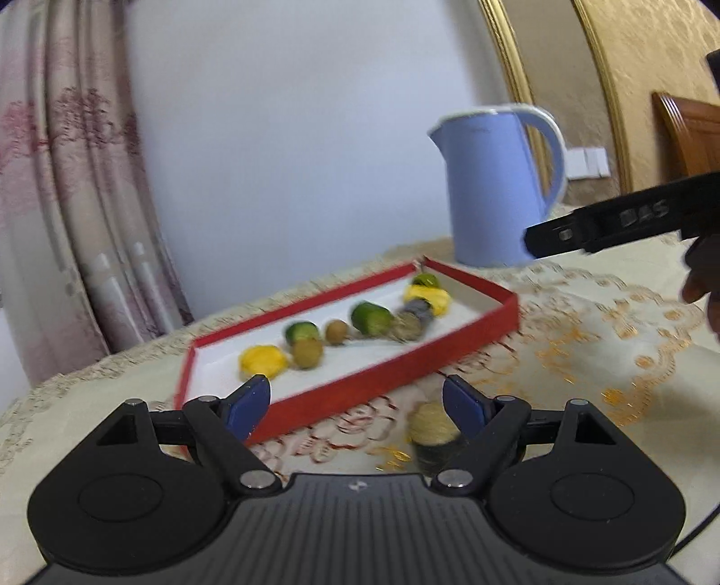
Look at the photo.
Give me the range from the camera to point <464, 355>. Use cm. roughly 27.1 cm
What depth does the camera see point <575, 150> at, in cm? roughly 78.4 cm
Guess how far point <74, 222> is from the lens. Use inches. roughly 23.9 in
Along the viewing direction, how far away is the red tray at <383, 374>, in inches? roughly 9.6 in
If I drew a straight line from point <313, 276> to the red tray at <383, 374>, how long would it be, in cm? roughly 95.3 cm
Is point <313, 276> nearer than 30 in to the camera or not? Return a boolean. false
